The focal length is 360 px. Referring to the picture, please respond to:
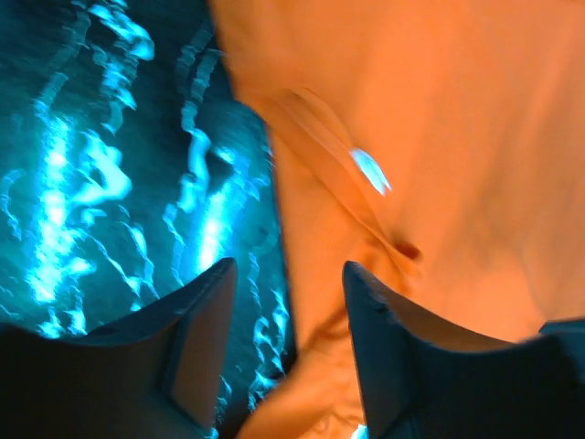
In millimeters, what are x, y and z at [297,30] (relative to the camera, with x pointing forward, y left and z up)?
(222, -2, 121)

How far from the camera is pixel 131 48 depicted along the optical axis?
19.7 centimetres

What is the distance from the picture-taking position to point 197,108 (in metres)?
0.22

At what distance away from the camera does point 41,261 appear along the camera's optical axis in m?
0.21

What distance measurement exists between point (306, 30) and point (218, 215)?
0.437ft

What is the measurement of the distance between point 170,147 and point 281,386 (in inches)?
8.72

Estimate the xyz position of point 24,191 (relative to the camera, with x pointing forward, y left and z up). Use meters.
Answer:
(0.199, 0.153, 0.018)

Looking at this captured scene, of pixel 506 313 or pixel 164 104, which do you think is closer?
pixel 164 104

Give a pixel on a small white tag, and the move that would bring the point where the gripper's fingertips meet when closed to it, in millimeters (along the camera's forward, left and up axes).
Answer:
(370, 171), offset (112, -58, 57)

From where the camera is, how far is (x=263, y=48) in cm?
20.5

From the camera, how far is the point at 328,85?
242 millimetres

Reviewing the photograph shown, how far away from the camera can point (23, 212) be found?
0.20 meters

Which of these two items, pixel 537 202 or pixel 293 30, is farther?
pixel 537 202

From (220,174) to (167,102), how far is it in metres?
0.05

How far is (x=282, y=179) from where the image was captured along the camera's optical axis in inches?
9.78

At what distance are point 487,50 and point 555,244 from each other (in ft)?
0.81

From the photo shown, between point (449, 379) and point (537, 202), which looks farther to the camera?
point (537, 202)

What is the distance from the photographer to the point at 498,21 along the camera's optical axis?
0.919 feet
